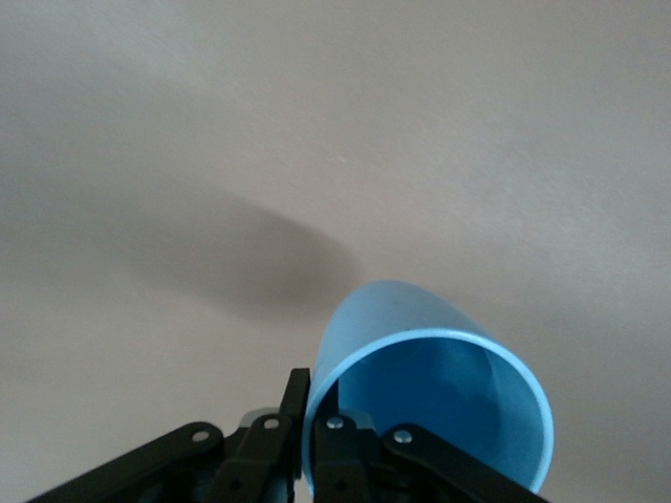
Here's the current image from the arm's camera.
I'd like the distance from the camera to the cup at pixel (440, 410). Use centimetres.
18.4 cm
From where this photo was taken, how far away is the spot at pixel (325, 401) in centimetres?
13.2 cm
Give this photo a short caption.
Robot gripper holding a cup
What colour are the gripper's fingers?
The gripper's fingers are black.
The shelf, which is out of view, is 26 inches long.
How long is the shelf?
26 inches
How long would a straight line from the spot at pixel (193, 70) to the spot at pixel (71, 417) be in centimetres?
26.6 cm
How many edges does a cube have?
12 edges
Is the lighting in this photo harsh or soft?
The lighting is soft and fairly dim, with a blurry-edged shadow on the surface behind.
